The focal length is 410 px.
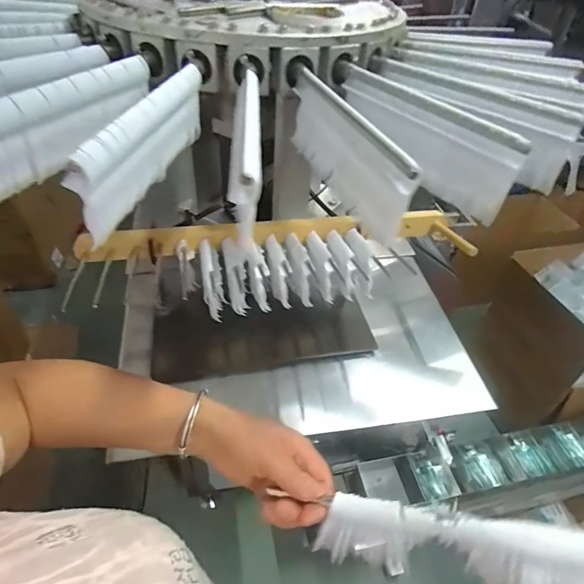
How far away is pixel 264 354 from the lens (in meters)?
0.548

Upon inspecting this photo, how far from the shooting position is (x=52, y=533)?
268 mm

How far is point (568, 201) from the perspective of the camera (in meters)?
2.239

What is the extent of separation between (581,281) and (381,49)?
1.402 meters

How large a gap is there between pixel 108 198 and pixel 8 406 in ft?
0.689

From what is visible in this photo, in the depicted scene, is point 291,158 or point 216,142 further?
point 216,142

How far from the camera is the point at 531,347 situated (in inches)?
77.69

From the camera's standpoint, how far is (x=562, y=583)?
260 millimetres

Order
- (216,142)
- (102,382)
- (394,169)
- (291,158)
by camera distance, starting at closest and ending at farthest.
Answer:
1. (394,169)
2. (102,382)
3. (291,158)
4. (216,142)

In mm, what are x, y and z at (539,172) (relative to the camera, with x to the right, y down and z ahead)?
(245, -119, 406)

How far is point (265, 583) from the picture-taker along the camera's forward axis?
1.303 meters

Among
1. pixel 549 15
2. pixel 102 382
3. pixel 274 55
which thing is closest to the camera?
pixel 102 382

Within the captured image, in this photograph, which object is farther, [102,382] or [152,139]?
[102,382]

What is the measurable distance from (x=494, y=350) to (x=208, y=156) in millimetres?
1877

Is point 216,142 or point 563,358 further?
point 563,358

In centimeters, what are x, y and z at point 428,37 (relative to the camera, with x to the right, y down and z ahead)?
(19.4, -36.2, 58.3)

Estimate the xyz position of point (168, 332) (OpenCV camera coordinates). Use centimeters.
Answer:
(-16.9, 5.6, 56.3)

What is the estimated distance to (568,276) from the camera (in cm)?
145.9

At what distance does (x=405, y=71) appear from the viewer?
1.484 ft

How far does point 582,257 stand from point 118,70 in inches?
65.63

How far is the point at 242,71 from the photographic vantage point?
409mm

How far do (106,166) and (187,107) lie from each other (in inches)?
6.01

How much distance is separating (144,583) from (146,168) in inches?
11.93
